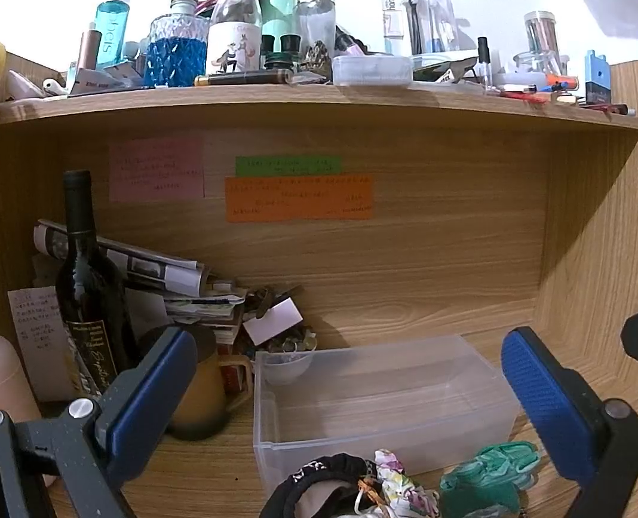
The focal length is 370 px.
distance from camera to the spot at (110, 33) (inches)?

approximately 12.3 in

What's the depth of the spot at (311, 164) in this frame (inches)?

approximately 19.4 in

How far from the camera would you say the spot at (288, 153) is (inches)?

approximately 19.1 in

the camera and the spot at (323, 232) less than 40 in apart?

yes

